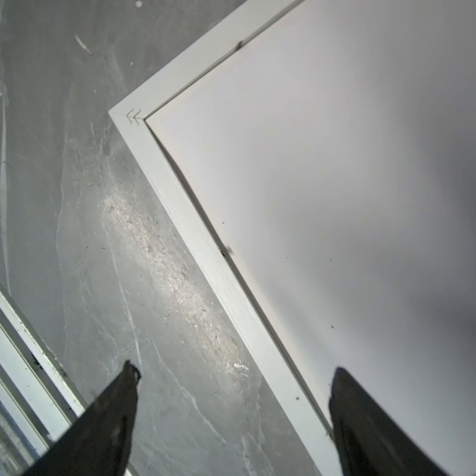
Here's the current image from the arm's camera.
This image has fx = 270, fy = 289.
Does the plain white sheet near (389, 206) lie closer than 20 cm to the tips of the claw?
Yes
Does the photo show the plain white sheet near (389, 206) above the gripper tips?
Yes
